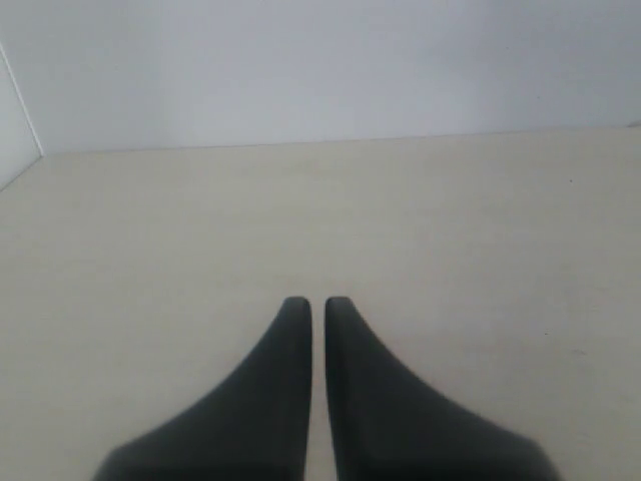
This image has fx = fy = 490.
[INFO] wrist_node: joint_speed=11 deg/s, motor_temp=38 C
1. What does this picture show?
It shows an empty, pale surface in front of a light wall, with my two dark gripper fingers reaching in from the bottom.
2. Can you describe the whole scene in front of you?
I see a broad, pale beige surface with nothing lying on it, ending at a light bluish-grey wall at the back. Two dark gripper fingers, which are likely mine, point up into view from the bottom, with a narrow gap between them. The lighting is soft and rather dim.
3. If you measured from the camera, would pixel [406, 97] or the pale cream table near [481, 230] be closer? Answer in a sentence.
Comparing pixel [406, 97] with the pale cream table near [481, 230], the nearer to the camera is the pale cream table near [481, 230].
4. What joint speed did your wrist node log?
The logged joint speed was 11 deg/s.
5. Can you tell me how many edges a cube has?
A cube has 12 edges.
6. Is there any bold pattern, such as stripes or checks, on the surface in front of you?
No, it looks mostly plain, with only a few faint marks.
